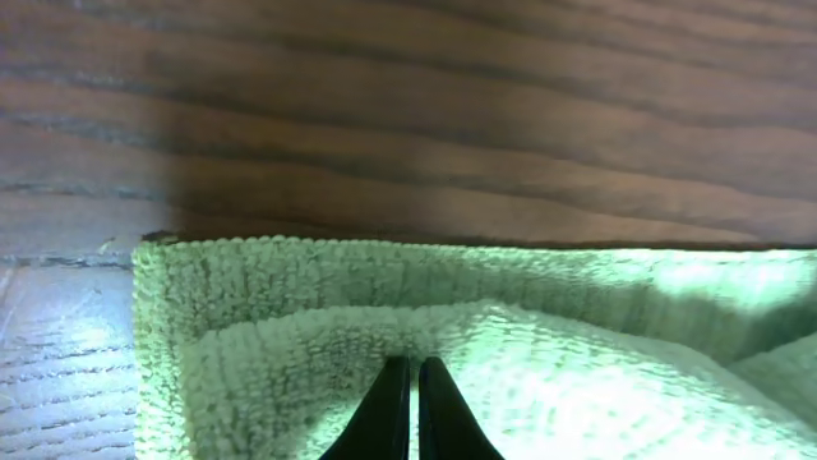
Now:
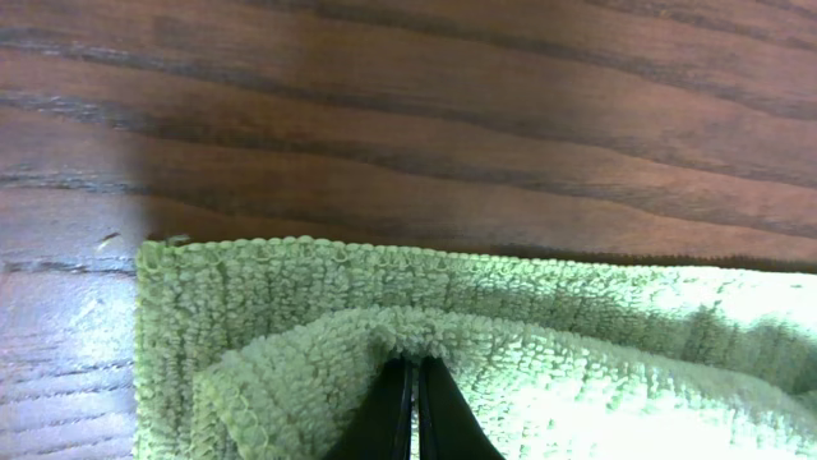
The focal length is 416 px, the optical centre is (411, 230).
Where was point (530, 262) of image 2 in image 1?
[476, 250]
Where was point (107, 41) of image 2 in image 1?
[106, 71]
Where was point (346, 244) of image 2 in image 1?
[314, 241]
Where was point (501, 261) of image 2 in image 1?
[449, 249]
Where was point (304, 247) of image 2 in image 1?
[277, 244]
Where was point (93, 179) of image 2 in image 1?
[93, 186]
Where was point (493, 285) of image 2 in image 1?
[444, 271]
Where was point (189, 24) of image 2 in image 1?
[176, 56]
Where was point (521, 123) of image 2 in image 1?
[463, 134]
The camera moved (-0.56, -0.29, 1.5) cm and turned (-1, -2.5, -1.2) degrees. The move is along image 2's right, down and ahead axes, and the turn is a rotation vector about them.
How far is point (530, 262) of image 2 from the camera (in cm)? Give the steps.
In image 1: (476, 250)
Lens distortion: small
Corrected for the turn = (476, 250) rotated by (1, 2.5, 1.2) degrees = (494, 244)
Disparity in x = 494 - 530 = -36 px
Pixels from centre = 494 - 411 = 83 px
Depth = (focal length * move right - pixels from centre * move ahead) / disparity = (416 * (-0.56) - 83 * 1.5) / (-36) = (-232.96 - 124.5) / (-36) = -357.46 / (-36) = 9.9 cm
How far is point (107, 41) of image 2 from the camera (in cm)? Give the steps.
In image 1: (106, 71)
Lens distortion: small
Corrected for the turn = (106, 71) rotated by (1, 2.5, 1.2) degrees = (134, 62)
Disparity in x = 134 - 107 = 27 px
Pixels from centre = 134 - 411 = -277 px
Depth = (focal length * move right - pixels from centre * move ahead) / disparity = (416 * (-0.56) - (-277) * 1.5) / 27 = (-232.96 - (-415.5)) / 27 = 182.54 / 27 = 6.8 cm
